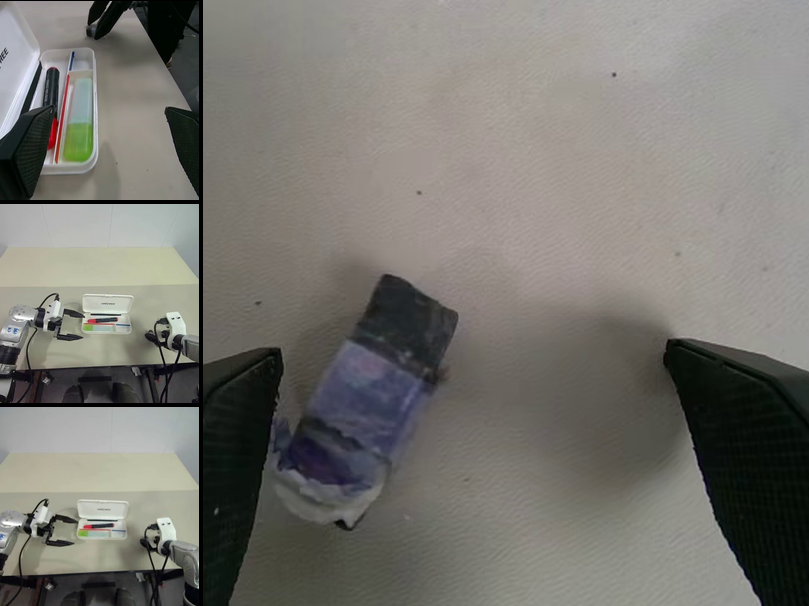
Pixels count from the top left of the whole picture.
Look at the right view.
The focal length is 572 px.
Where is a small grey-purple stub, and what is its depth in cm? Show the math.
Position in the image: (363, 403)
Opposite edges: (293, 513), (429, 297)
Size in pixels = √((429 − 293)² + (513 − 297)²) = 255 px
Actual size ≈ 4.0 cm
Distance from the camera = focal length × actual size / size in pixels = 572 × 4.0 / 255 = 9.0 cm
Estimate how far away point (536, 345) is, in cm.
10.5
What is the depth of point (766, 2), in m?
0.118
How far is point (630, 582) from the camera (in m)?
0.096
